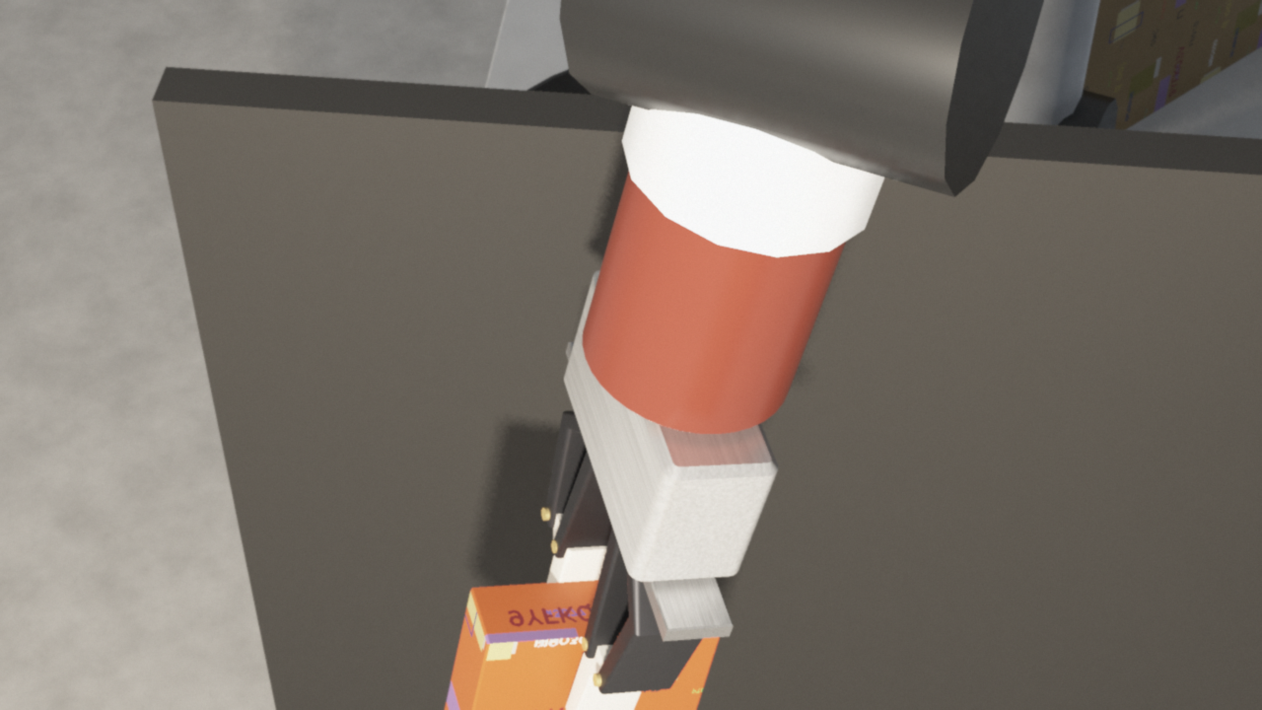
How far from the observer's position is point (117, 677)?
1.97 metres

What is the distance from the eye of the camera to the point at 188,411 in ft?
7.19

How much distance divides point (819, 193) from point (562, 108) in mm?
232

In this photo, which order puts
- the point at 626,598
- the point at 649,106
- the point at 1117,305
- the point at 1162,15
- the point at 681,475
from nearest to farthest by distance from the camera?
1. the point at 649,106
2. the point at 681,475
3. the point at 626,598
4. the point at 1117,305
5. the point at 1162,15

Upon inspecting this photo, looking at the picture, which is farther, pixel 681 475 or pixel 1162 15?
pixel 1162 15

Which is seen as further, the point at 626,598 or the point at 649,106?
the point at 626,598

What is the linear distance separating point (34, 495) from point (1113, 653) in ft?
4.48

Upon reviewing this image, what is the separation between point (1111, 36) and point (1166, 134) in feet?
2.03

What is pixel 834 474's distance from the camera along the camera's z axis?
0.93 metres

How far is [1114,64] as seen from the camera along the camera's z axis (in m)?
1.43

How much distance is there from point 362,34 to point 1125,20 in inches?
53.75

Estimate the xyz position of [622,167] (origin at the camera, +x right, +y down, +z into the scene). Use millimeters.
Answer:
(-3, -69, 822)

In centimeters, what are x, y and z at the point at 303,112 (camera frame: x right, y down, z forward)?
(-11.9, -8.8, 82.1)

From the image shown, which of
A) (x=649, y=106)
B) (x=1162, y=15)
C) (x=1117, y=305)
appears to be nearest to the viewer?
(x=649, y=106)

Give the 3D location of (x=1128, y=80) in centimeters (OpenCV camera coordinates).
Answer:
(32.1, -17.7, 145.1)

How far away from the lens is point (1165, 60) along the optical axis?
4.819ft

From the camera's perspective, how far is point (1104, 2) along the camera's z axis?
137.6 cm

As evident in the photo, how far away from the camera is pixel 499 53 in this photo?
155.0cm

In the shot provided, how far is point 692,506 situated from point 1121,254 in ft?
0.78

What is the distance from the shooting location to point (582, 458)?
0.78m

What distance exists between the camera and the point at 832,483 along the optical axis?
93.2 cm

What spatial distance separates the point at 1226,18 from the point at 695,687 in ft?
2.80
